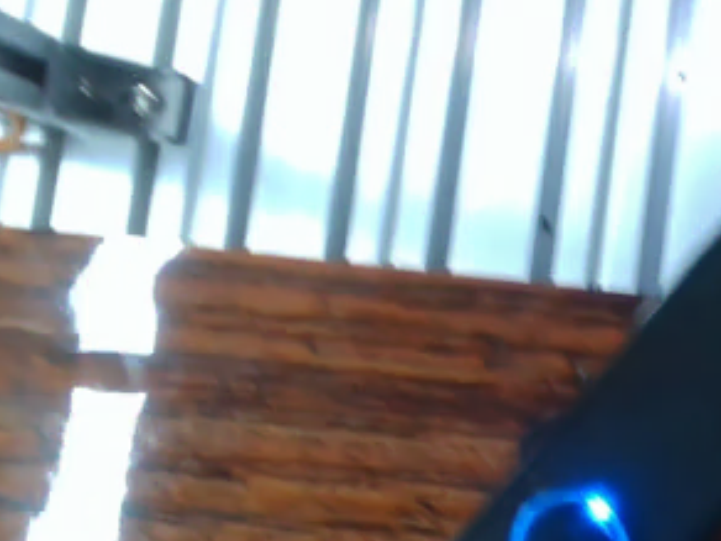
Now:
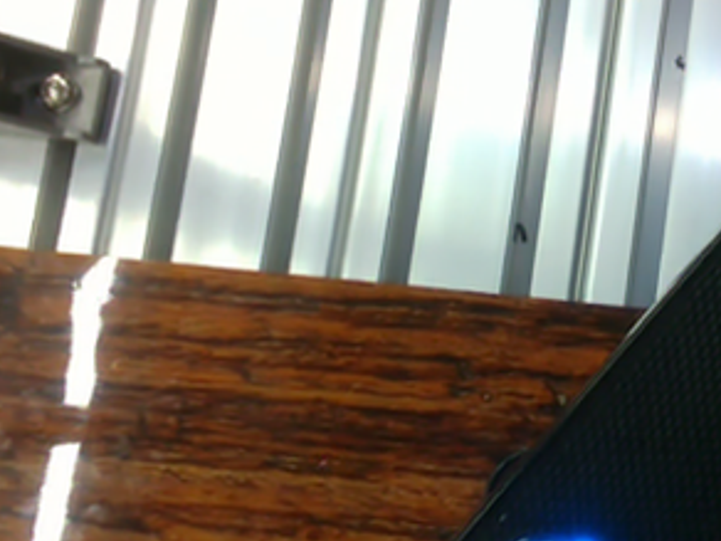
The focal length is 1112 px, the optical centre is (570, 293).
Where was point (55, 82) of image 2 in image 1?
[142, 92]
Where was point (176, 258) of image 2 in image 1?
[250, 245]
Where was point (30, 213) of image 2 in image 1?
[127, 204]
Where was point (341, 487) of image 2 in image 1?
[394, 444]
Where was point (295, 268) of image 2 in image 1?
[352, 250]
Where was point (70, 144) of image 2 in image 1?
[155, 145]
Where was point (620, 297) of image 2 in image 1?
[631, 279]
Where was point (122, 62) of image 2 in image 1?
[199, 74]
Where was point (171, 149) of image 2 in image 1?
[244, 149]
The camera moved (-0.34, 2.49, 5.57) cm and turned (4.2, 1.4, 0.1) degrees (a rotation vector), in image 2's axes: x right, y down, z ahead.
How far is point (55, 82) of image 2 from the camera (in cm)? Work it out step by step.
Same point in image 1: (142, 92)
Lens distortion: small
Without the rotation = (142, 92) rotated by (-4.2, -1.4, -0.1) degrees = (115, 174)
Disparity in y = 174 - 82 = 92 px
Pixels from centre = 174 - 293 = -119 px
Depth = (focal length × move down - pixels from centre × move ahead) / disparity = (1112 × 2.49 - (-119) × 5.57) / 92 = (2768.88 - (-662.83)) / 92 = 3431.71 / 92 = 37.3 cm
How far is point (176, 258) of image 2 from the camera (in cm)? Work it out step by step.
Same point in image 1: (250, 245)
Lens distortion: small
Without the rotation = (250, 245) rotated by (-4.2, -1.4, -0.1) degrees = (220, 327)
Disparity in y = 327 - 258 = 69 px
Pixels from centre = 327 - 293 = 34 px
Depth = (focal length × move down - pixels from centre × move ahead) / disparity = (1112 × 2.49 - 34 × 5.57) / 69 = (2768.88 - 189.38) / 69 = 2579.5 / 69 = 37.4 cm
